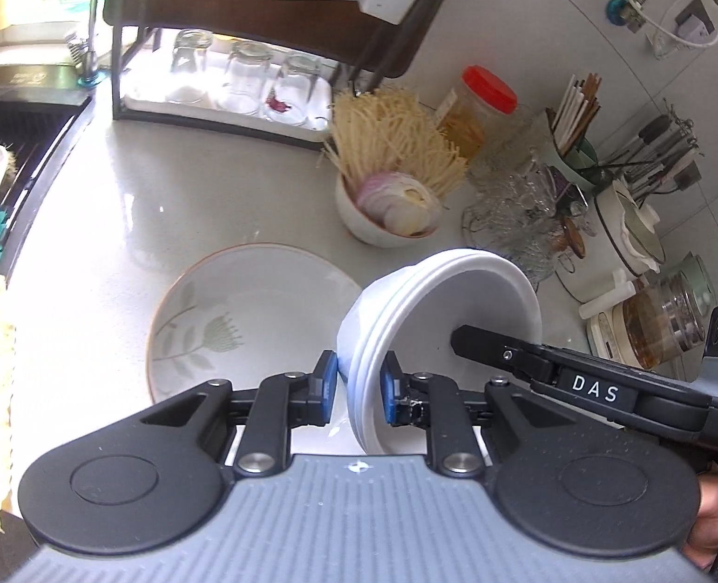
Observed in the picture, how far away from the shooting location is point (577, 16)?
0.329m

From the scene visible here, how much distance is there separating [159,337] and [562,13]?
2.107 ft

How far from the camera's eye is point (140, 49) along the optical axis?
11.14 inches

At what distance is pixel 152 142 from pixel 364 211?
0.841ft

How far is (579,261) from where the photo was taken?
0.523 m

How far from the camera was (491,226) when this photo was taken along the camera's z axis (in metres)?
0.423

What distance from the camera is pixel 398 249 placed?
1.352ft

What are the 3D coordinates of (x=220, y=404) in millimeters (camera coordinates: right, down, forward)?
(-37, 30, 85)

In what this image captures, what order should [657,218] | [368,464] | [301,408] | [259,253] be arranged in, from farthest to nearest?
1. [657,218]
2. [259,253]
3. [301,408]
4. [368,464]

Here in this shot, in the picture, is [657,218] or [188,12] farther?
[657,218]

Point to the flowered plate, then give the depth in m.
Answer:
[231, 321], 0.262 m

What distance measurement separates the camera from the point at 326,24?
30.8 centimetres

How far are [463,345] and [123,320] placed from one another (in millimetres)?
262

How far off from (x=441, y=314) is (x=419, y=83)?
44.8 cm

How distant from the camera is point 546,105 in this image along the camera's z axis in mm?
494

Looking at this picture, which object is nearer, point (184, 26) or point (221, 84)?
point (184, 26)

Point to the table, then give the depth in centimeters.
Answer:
[128, 196], 28.5 centimeters

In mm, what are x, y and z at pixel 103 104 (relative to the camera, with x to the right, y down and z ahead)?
(-327, -234, 308)

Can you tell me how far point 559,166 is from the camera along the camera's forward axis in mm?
491
